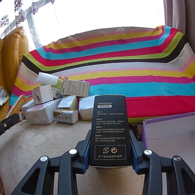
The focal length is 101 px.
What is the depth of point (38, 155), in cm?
10.3
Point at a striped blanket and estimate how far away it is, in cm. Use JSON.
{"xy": [128, 71], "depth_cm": 35.3}
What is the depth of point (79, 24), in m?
0.512
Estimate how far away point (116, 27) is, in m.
0.514
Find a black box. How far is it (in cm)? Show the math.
Pixel: (109, 128)
Edges: (91, 131), (129, 130)
Apparent span = √((129 - 91)² + (131 - 130)²) = 38 px
Real span ≈ 3.7 cm
Distance from the camera = focal length · real span / apparent span = 101 · 3.7 / 38 = 9.8 cm
